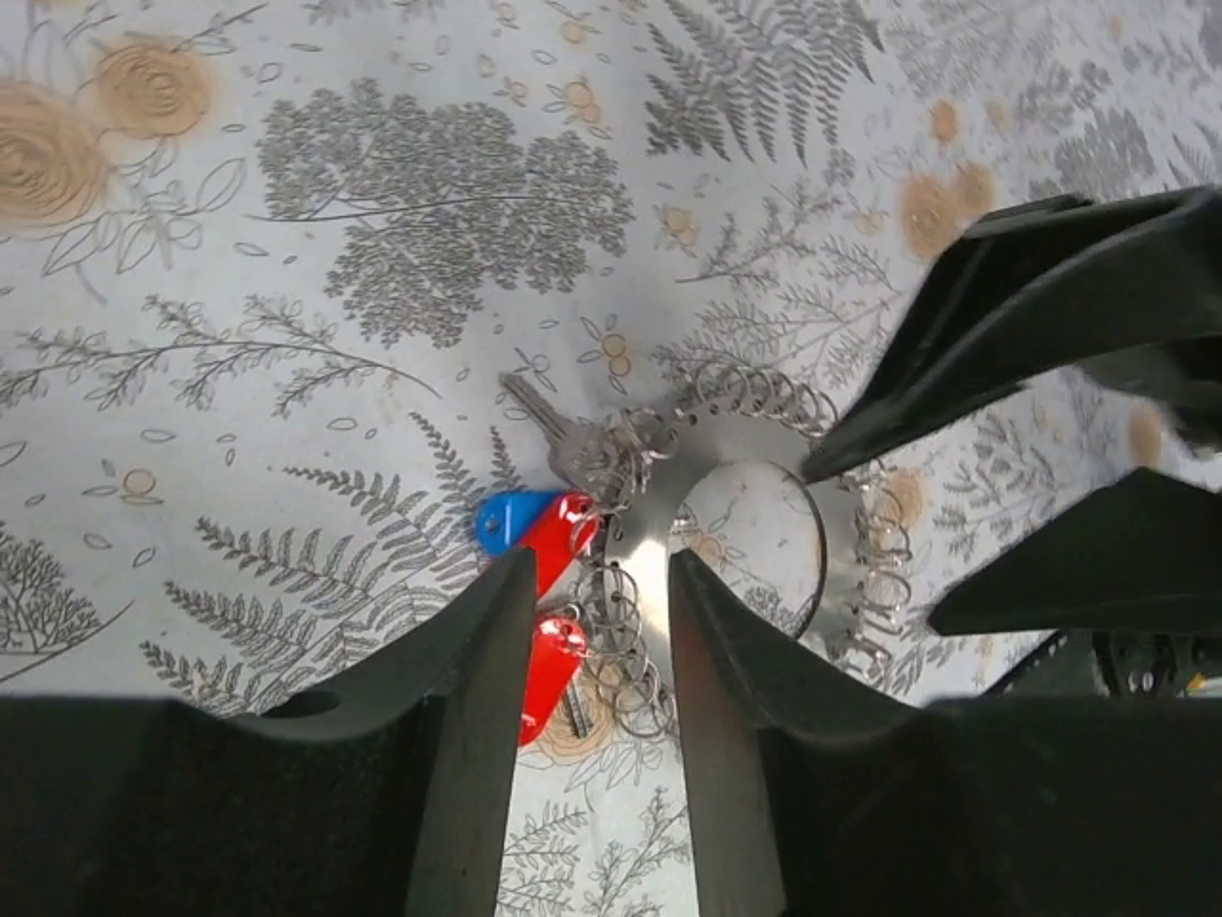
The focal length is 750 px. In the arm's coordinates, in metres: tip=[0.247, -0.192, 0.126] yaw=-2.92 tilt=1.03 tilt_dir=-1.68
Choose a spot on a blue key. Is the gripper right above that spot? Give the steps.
Blue key: pixel (506, 514)
Where the gripper would land: (438, 543)
Offset right in the image ~ 0.021 m
Offset up in the image ~ 0.010 m
Image right, in the arm's axes = (cos(yaw), sin(yaw)) = (cos(-2.92), sin(-2.92)) = (-0.976, -0.220)
Image up, in the arm's axes = (-sin(yaw), cos(yaw)) = (0.220, -0.976)
Move = offset right * image right + offset up * image up = 0.021 * (-0.976, -0.220) + 0.010 * (0.220, -0.976) = (-0.018, -0.014) m
New position = tip + move = (0.247, -0.192) + (-0.018, -0.014) = (0.229, -0.206) m
Length of the move = sqrt((-0.018)**2 + (-0.014)**2) = 0.023 m
Lined up (within 0.02 m)? 0.023 >= 0.02, so no
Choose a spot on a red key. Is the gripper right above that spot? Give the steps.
Red key: pixel (554, 539)
Where the gripper would land: (438, 543)
Offset right in the image ~ 0.037 m
Offset up in the image ~ 0.001 m
Image right, in the arm's axes = (cos(yaw), sin(yaw)) = (cos(-2.92), sin(-2.92)) = (-0.976, -0.220)
Image up, in the arm's axes = (-sin(yaw), cos(yaw)) = (0.220, -0.976)
Move = offset right * image right + offset up * image up = 0.037 * (-0.976, -0.220) + 0.001 * (0.220, -0.976) = (-0.036, -0.009) m
New position = tip + move = (0.247, -0.192) + (-0.036, -0.009) = (0.211, -0.201) m
Length of the move = sqrt((-0.036)**2 + (-0.009)**2) = 0.037 m
Lined up (within 0.02 m)? 0.037 >= 0.02, so no
